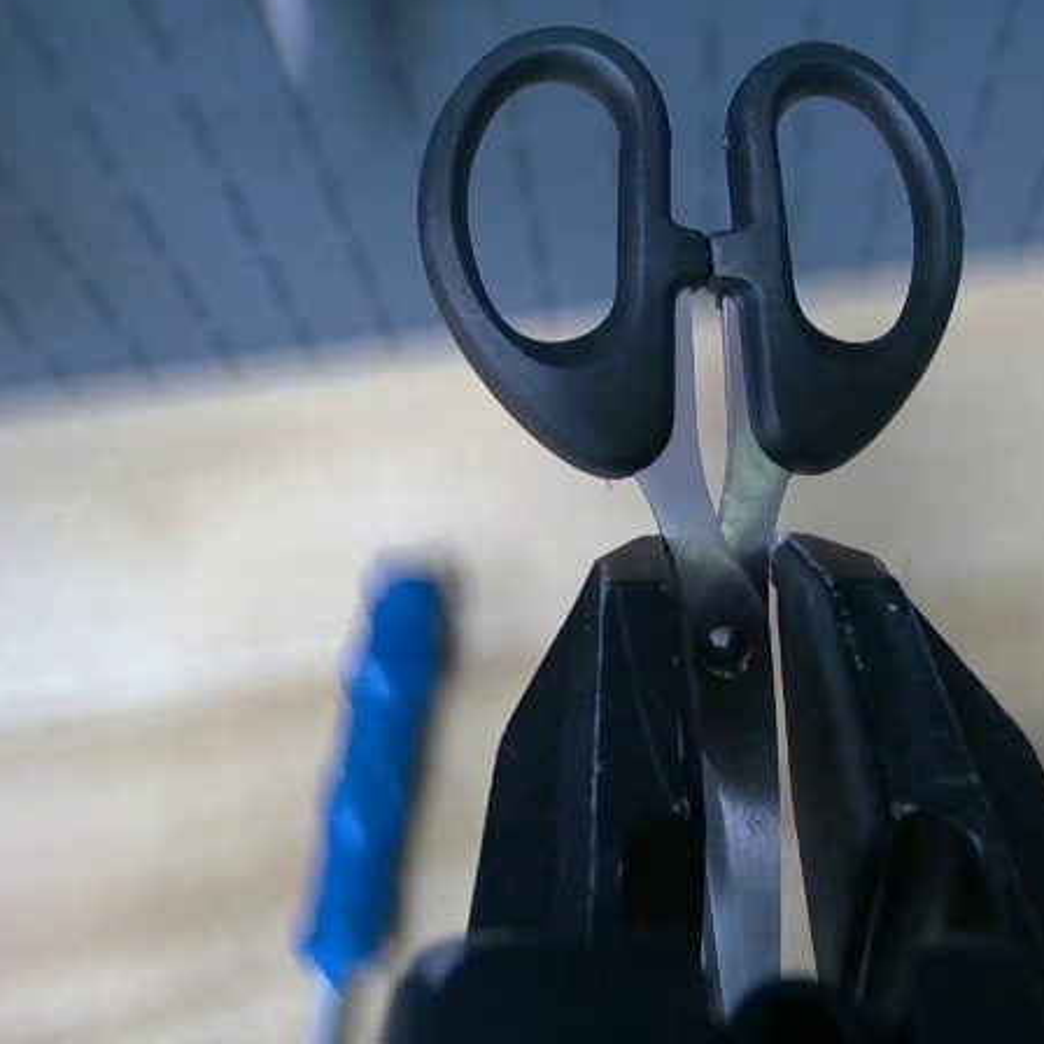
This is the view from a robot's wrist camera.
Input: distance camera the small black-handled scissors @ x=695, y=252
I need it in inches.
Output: 3.6 in
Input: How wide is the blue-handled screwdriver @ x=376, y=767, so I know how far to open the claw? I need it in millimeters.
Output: 19 mm
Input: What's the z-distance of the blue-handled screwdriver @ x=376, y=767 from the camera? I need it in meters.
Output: 0.199 m
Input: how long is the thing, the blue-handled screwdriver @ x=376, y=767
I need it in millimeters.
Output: 94 mm
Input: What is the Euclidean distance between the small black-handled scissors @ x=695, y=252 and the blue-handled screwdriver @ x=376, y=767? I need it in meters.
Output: 0.150 m
